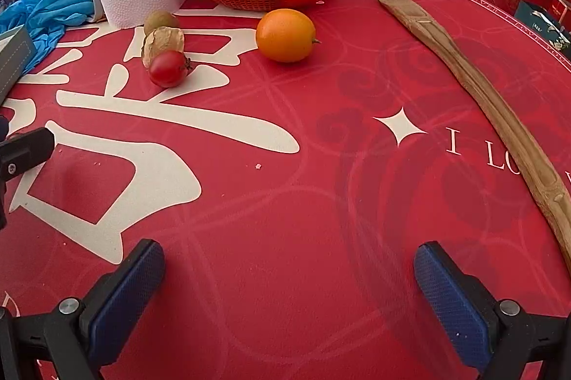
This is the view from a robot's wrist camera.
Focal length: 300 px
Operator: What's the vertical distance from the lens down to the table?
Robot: 115 millimeters.
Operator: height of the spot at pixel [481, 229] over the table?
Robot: 0 millimeters.
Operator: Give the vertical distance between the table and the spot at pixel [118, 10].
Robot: 20 millimeters.
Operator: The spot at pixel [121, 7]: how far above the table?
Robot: 22 millimeters.
